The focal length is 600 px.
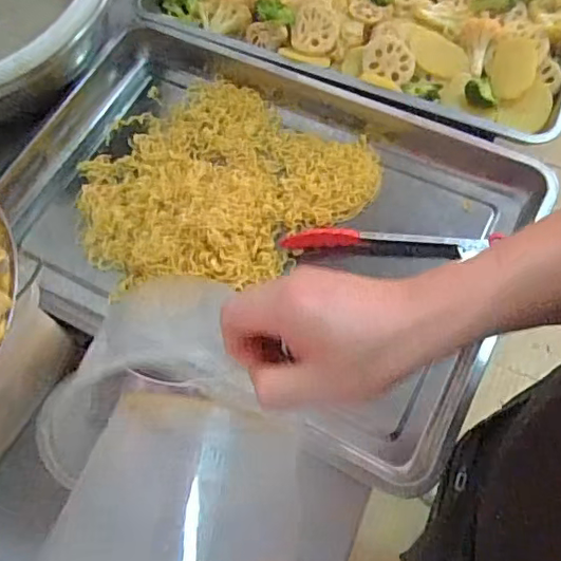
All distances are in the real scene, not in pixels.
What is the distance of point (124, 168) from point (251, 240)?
0.18 meters

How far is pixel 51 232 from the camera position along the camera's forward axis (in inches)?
27.53

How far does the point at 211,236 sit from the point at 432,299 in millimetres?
346

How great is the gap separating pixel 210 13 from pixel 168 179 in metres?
0.24

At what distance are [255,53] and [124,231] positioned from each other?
26.0 centimetres

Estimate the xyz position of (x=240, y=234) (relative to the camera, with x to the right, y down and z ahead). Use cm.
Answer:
(-4.2, -4.9, 63.9)

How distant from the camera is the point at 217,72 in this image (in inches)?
28.85

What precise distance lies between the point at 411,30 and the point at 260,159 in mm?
244

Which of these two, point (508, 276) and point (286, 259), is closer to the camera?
point (508, 276)

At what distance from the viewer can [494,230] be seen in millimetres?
642

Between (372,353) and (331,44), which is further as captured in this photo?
(331,44)

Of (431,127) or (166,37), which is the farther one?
(166,37)

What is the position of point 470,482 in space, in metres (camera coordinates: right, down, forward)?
(0.121, 0.128, 0.382)

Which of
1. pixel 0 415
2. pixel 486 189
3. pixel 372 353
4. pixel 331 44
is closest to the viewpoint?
pixel 372 353

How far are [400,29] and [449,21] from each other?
6.1 centimetres

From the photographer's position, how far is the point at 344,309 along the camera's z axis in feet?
1.04

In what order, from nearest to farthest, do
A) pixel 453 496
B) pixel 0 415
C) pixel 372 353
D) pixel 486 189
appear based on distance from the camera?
pixel 372 353 → pixel 453 496 → pixel 0 415 → pixel 486 189

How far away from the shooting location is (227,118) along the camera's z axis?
2.334ft

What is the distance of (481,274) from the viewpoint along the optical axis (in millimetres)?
330

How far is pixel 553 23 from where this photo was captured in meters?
0.66

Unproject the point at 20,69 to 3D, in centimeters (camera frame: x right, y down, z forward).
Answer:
(-27.2, -22.2, 64.1)

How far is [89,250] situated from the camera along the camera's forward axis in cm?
66.5

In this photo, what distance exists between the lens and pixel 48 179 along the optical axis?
720 millimetres
